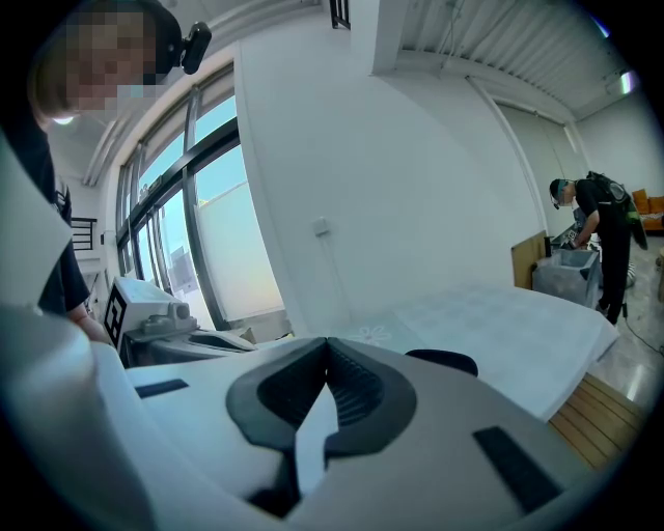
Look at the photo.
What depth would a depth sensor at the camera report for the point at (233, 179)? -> approximately 133.3 centimeters
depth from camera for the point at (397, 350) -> approximately 39.1 centimeters
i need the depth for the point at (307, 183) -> approximately 90.0 centimeters
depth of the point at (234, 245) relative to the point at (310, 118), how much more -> approximately 48.1 centimeters
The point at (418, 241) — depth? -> approximately 83.5 centimeters
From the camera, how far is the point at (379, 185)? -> approximately 84.5 centimeters
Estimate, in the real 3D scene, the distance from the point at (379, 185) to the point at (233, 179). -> approximately 140.6 centimeters
